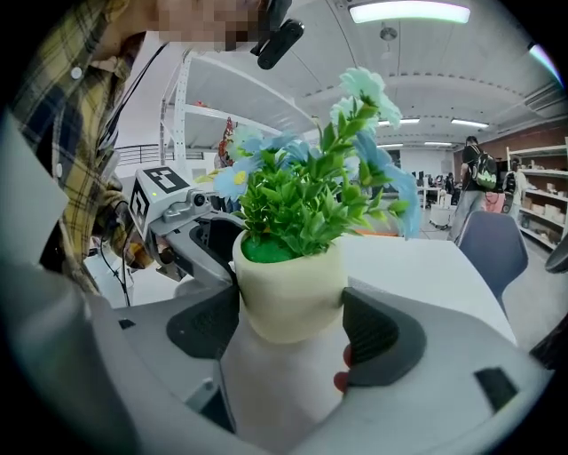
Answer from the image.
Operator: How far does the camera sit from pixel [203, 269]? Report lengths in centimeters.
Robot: About 10.9 cm.
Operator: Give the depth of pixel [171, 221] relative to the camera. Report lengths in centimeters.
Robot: About 13.1 cm.
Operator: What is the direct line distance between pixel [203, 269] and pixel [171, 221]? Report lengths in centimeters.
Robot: About 7.8 cm.
